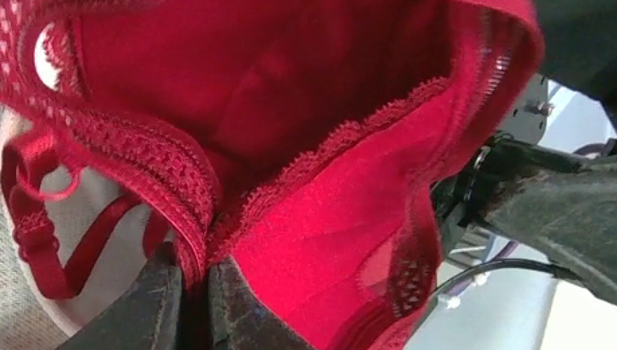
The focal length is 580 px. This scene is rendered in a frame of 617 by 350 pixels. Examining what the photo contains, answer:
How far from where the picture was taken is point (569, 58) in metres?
0.215

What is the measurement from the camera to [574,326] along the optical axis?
677 millimetres

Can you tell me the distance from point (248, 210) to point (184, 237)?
23mm

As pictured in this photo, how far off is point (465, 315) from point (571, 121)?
18.9cm

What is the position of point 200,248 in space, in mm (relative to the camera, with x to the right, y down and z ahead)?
(-24, 16, 125)

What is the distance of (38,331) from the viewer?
0.158 m

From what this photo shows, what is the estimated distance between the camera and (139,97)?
0.131m

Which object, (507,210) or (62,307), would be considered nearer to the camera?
(507,210)

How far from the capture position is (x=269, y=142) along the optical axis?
0.152m

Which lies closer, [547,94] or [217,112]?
[217,112]

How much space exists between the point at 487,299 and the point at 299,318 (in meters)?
0.386

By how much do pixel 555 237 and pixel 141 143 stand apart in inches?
3.66

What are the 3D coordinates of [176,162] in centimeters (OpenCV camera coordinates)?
(-2.9, -0.3, 12.6)

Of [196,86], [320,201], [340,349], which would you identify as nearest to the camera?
[196,86]

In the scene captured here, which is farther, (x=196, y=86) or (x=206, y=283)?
(x=196, y=86)

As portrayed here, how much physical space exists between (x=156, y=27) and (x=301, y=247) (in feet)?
0.244

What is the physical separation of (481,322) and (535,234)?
0.429 m

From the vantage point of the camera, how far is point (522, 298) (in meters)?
0.607

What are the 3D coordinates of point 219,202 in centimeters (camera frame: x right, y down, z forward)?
(-2.1, 0.6, 13.6)

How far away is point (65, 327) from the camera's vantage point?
163 millimetres

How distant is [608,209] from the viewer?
0.131 metres

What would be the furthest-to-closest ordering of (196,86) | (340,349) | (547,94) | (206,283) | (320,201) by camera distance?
(547,94) > (340,349) > (320,201) > (196,86) > (206,283)

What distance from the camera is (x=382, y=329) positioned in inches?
8.15
